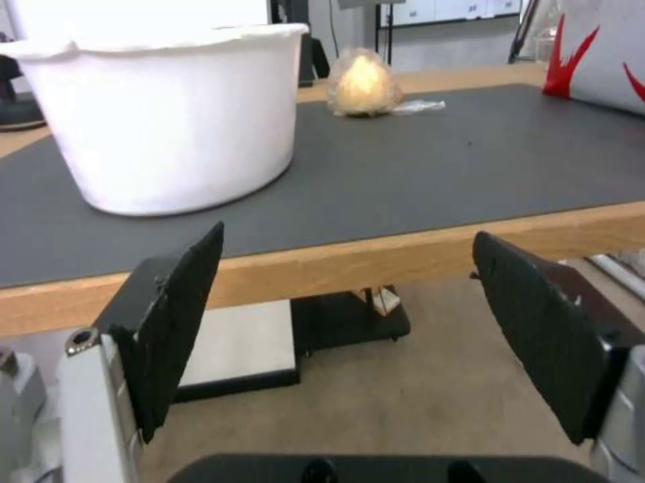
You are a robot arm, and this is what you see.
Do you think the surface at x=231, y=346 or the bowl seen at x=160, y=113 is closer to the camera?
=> Comparing the surface at x=231, y=346 and the bowl seen at x=160, y=113, the smaller distance from the camera belongs to the bowl seen at x=160, y=113.
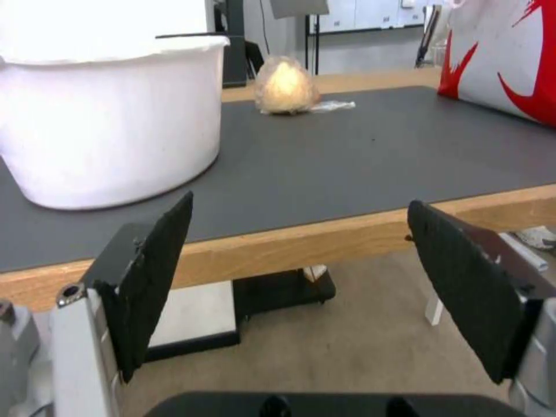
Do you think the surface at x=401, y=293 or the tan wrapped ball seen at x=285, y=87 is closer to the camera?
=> Comparing the surface at x=401, y=293 and the tan wrapped ball seen at x=285, y=87, the smaller distance from the camera belongs to the tan wrapped ball seen at x=285, y=87.
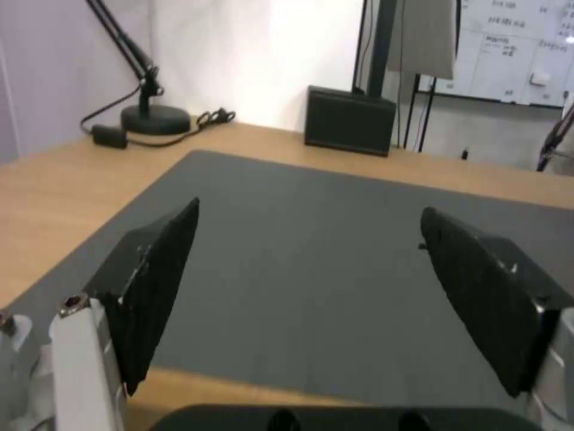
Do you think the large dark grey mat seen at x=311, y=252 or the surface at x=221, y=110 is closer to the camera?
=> Comparing the large dark grey mat seen at x=311, y=252 and the surface at x=221, y=110, the smaller distance from the camera belongs to the large dark grey mat seen at x=311, y=252.
